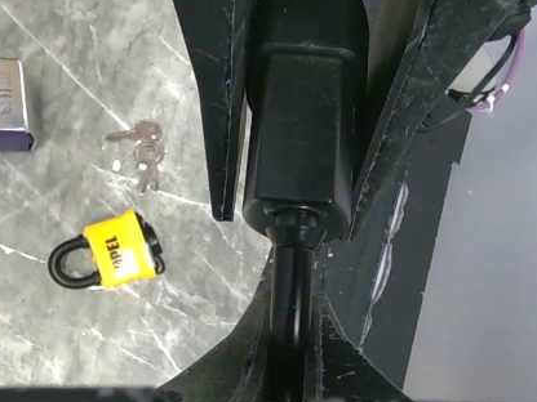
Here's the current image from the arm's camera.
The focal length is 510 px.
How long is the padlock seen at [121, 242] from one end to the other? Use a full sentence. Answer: The physical length of the padlock seen at [121, 242] comes to roughly 7.1 centimeters.
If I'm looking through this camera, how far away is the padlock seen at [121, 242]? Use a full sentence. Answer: The distance between the camera and the padlock seen at [121, 242] comes out to 33.5 centimeters.
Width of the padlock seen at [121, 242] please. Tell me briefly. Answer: Width-wise, the padlock seen at [121, 242] comes in at 4.2 centimeters.
